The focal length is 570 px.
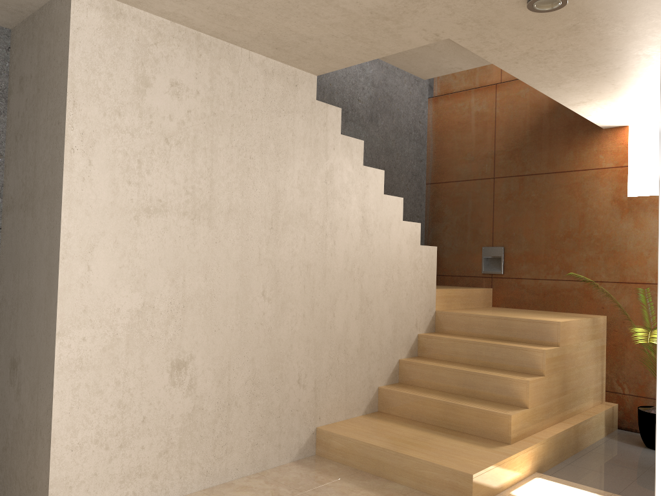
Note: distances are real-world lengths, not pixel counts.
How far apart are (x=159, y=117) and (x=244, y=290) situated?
1.07 meters

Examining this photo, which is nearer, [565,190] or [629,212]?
[629,212]

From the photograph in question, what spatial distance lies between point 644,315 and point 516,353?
137cm

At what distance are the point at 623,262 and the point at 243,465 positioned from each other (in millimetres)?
3473

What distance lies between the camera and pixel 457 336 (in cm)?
458

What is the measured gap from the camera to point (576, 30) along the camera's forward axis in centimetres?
295

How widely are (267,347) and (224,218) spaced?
0.83 m

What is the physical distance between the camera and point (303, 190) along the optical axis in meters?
3.70

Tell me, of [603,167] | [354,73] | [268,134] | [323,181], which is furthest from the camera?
[354,73]

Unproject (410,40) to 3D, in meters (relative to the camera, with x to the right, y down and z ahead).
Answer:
(0.44, -1.14, 3.14)

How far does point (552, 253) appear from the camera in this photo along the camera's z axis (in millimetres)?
5174

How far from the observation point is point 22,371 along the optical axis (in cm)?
283

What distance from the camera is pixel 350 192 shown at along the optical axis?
403 cm

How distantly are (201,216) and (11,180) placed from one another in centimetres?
102

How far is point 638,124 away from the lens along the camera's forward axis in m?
4.76

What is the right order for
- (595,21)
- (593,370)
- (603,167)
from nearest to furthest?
1. (595,21)
2. (593,370)
3. (603,167)

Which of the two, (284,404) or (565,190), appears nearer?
(284,404)

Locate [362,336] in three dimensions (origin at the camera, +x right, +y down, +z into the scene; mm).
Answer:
(230, 636, 4129)

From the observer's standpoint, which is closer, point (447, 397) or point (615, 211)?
point (447, 397)

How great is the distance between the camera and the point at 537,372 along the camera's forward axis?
3956 mm

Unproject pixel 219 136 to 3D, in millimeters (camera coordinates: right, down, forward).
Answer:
(-622, -626, 3217)

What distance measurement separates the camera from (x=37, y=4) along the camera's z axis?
112 inches

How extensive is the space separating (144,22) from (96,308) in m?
1.44
